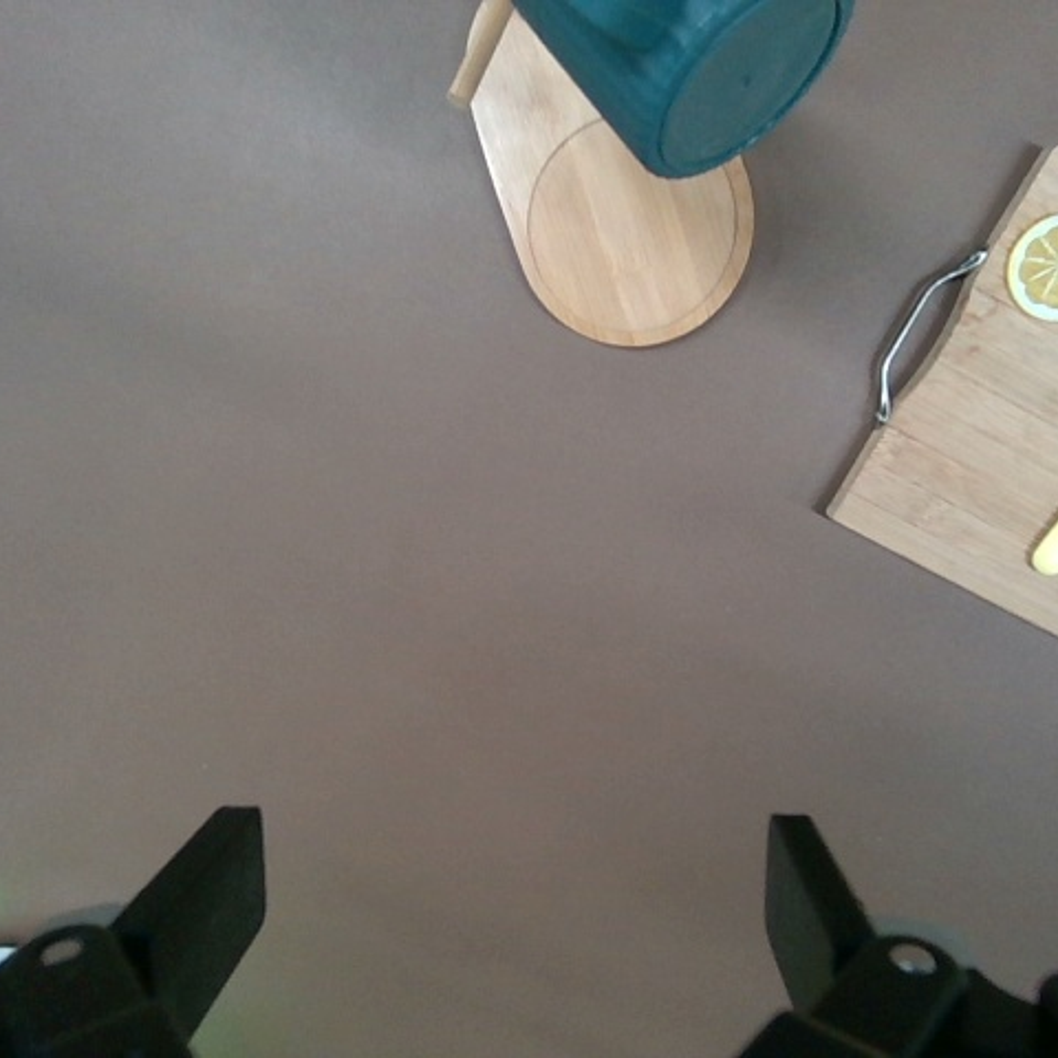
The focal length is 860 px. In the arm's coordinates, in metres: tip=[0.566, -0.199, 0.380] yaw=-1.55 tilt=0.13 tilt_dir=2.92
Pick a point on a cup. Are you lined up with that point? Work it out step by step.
Cup: at (686, 67)
Where the gripper would land: (573, 505)
Offset right in the picture ~ 0.042 m
Offset up in the picture ~ 0.168 m
Picture right, in the arm's axes = (cos(yaw), sin(yaw)) = (cos(-1.55), sin(-1.55)) = (0.021, -1.000)
Picture up, in the arm's axes = (-sin(yaw), cos(yaw)) = (1.000, 0.021)
Move = offset right * picture right + offset up * picture up = 0.042 * (0.021, -1.000) + 0.168 * (1.000, 0.021) = (0.169, -0.038) m
Goal = tip + move = (0.566, -0.199) + (0.169, -0.038) = (0.735, -0.237) m
Length of the move = sqrt(0.169**2 + (-0.038)**2) = 0.173 m
Lined up (within 0.02 m)? 0.173 >= 0.02, so no
